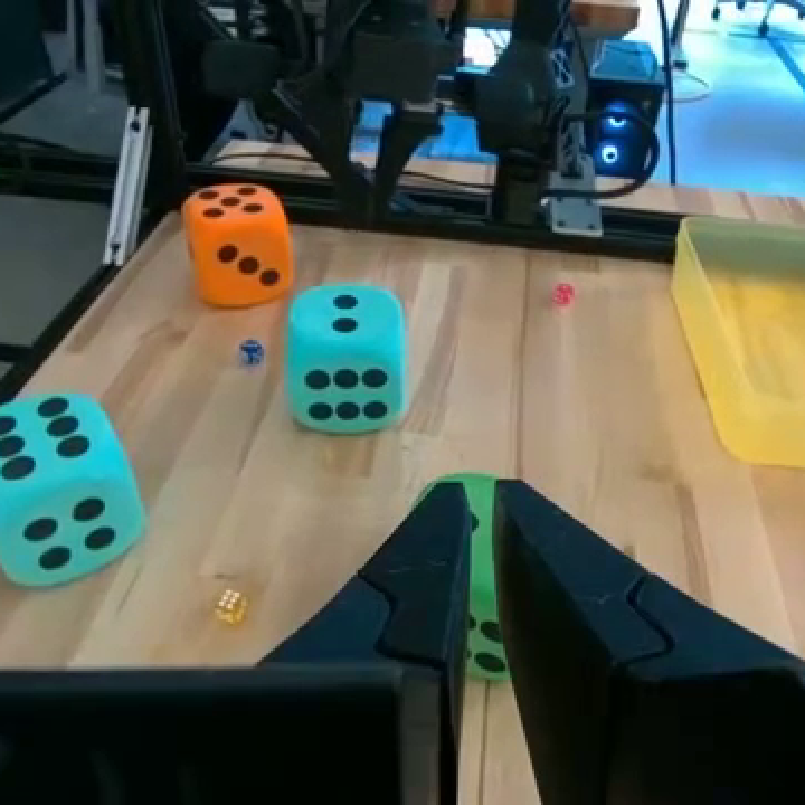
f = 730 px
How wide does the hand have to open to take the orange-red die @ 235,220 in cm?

Close to 7.9 cm.

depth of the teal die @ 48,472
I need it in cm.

About 38.0 cm.

